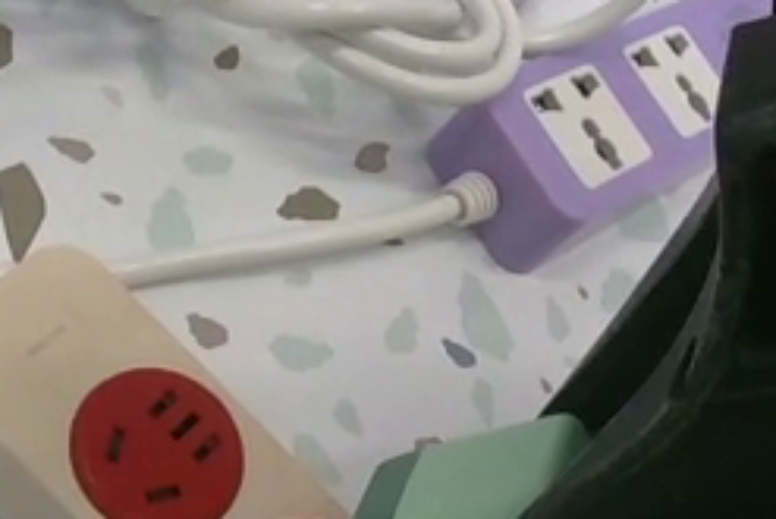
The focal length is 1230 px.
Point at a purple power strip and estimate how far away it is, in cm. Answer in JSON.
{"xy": [598, 127], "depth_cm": 35.2}
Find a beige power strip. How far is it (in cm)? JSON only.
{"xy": [67, 410], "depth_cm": 24.4}
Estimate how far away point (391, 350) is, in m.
0.325
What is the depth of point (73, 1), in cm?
31.8
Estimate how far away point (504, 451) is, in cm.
22.1
